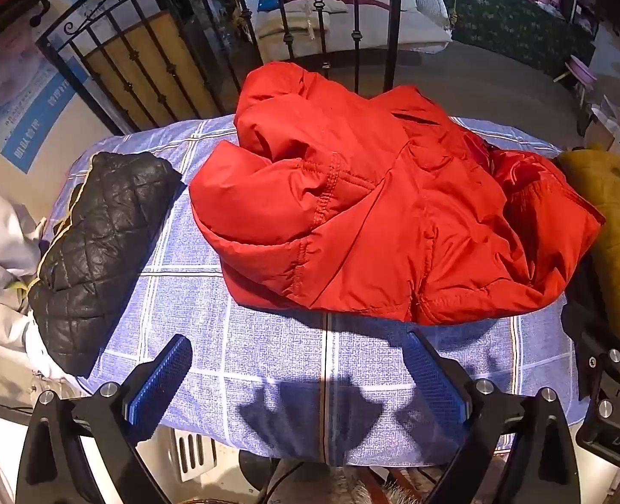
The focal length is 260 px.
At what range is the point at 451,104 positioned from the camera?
1051 millimetres

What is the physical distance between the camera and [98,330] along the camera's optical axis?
0.311 meters

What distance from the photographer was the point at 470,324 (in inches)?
12.30

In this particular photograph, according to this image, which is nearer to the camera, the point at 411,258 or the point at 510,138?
the point at 411,258

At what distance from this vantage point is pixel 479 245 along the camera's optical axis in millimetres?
186

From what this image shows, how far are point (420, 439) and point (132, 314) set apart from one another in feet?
1.564

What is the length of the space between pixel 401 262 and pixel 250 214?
0.129m

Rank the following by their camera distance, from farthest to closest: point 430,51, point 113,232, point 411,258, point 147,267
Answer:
1. point 430,51
2. point 147,267
3. point 113,232
4. point 411,258

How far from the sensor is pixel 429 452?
0.248 metres

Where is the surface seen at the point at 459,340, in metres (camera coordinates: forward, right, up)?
(0.306, 0.208, -0.121)

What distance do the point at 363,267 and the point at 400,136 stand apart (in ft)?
0.482

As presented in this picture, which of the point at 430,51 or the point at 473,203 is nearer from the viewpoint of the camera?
the point at 473,203

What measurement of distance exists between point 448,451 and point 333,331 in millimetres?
248

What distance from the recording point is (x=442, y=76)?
1139mm

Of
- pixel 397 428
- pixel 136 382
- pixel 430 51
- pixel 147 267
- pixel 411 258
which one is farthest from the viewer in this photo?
pixel 430 51

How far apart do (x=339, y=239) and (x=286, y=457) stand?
305mm

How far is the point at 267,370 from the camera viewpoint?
31.4 centimetres

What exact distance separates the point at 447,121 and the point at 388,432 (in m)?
0.441

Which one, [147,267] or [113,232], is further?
[147,267]

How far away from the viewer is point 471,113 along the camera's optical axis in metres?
1.024

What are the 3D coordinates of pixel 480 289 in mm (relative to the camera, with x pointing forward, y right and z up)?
(177, 137, -29)

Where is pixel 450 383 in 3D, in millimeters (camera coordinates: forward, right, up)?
(70, 47, -43)

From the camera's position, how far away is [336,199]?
0.671 feet
